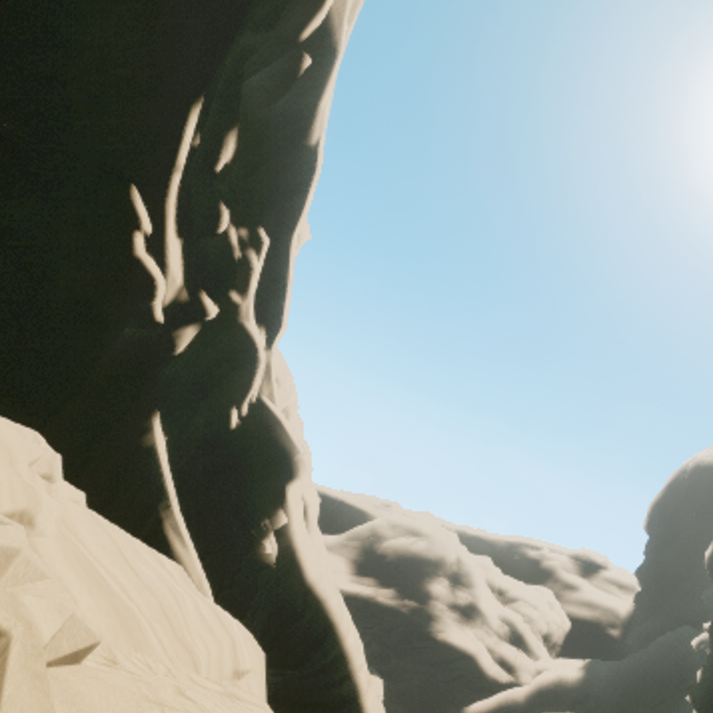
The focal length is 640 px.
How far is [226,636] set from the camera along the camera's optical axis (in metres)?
13.0

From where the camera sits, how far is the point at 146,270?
13230mm

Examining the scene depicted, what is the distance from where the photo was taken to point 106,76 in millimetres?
12049

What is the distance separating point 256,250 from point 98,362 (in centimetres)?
473

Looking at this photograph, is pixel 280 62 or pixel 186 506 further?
pixel 186 506

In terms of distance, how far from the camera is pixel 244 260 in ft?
53.8

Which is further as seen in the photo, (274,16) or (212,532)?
(212,532)

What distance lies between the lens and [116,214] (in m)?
12.8

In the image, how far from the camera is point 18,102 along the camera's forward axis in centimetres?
1161

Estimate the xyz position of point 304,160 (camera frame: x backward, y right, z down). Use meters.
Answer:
(-16.85, -1.24, -5.01)

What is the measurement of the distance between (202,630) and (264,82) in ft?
37.6

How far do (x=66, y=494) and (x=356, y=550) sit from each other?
66978 millimetres

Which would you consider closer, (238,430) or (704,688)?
(238,430)

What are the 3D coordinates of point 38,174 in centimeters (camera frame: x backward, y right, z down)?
(-1233, -563, -325)

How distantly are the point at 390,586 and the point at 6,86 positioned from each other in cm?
6803

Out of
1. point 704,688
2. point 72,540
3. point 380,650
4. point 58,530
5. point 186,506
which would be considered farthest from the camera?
point 380,650

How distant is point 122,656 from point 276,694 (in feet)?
62.8

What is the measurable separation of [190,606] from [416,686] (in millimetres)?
73458

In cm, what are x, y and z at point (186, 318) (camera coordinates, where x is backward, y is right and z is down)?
(-1529, -382, -84)

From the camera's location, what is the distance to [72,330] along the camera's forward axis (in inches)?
541

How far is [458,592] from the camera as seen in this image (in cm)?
7664

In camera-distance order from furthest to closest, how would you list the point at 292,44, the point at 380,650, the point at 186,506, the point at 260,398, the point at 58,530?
the point at 380,650
the point at 260,398
the point at 186,506
the point at 292,44
the point at 58,530

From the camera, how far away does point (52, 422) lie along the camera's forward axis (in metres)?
14.0
